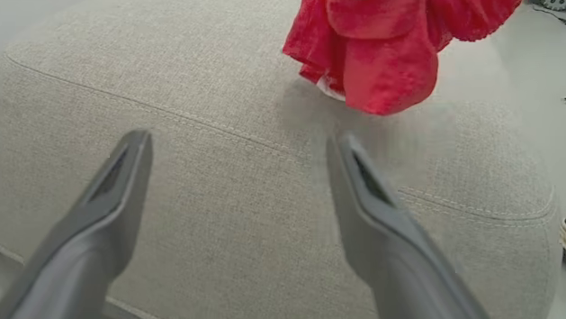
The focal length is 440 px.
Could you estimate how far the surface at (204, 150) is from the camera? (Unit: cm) 34.0
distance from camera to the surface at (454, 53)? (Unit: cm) 50.7
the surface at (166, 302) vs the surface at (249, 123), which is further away surface at (166, 302)
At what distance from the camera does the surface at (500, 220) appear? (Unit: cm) 33.3
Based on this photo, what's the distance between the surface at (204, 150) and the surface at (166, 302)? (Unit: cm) 16.0
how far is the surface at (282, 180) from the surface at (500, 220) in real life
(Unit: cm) 15.5
